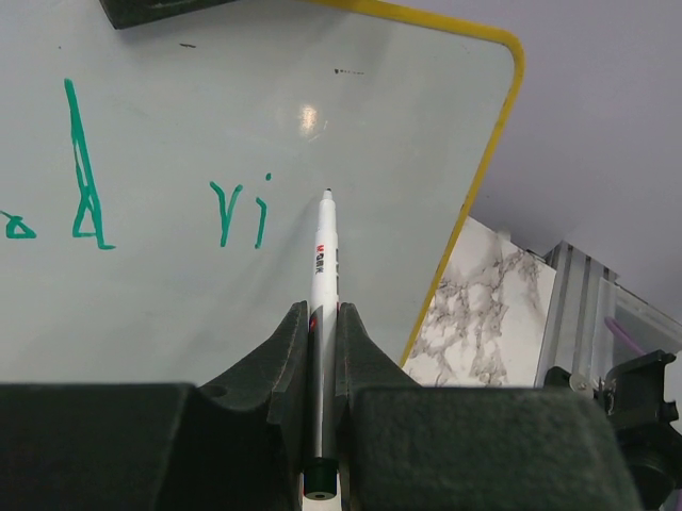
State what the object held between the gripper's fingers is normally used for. It is normally used for writing or drawing.
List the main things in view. Marker, black gripper, whiteboard with yellow edging and green writing, marble-patterned surface, metal rail, black mechanical part
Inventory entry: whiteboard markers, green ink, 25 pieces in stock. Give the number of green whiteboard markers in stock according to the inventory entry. 25 pieces
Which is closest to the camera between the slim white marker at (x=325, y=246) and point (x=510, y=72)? The nearer one is the slim white marker at (x=325, y=246).
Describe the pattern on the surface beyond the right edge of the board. It is white with irregular grey-brown veins, like marble.
